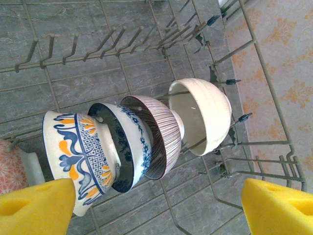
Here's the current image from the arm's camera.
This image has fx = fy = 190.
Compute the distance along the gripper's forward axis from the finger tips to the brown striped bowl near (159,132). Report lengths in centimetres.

11 centimetres

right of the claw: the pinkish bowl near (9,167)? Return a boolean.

False

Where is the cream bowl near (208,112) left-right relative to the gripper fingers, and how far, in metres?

Right 0.06 metres

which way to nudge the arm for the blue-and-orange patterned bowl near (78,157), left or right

Left

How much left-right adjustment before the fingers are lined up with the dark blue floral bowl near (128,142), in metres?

Left 0.03 metres

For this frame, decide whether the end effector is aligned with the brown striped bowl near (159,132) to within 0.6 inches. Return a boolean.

False

